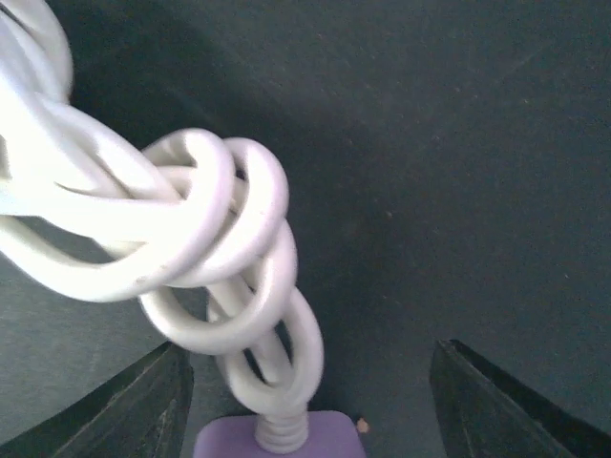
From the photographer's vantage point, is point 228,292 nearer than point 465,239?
Yes

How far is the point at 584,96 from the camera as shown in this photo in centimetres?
11.1

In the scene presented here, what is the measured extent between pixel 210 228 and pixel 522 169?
9.6 centimetres

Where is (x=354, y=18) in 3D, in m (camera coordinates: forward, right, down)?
(0.100, 0.014, -0.057)

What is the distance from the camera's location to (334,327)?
0.365 feet

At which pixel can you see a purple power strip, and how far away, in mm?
[330,438], 106 mm

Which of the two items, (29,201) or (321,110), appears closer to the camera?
(29,201)

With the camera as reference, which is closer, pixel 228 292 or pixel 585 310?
pixel 228 292

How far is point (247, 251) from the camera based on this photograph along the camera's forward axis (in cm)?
6.8

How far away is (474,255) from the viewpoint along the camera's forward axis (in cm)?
11.3

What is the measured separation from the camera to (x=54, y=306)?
0.332 feet

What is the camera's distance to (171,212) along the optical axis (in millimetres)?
65

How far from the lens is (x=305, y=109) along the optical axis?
0.102 m

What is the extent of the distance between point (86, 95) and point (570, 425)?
0.395 ft

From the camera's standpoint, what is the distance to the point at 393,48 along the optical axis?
0.336 ft

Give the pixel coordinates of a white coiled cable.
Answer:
[220, 258]

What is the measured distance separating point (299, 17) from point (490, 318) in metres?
0.105

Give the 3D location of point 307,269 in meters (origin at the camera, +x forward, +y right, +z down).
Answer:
(0.108, 0.002, 0.011)

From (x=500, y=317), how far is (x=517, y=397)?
0.061 metres
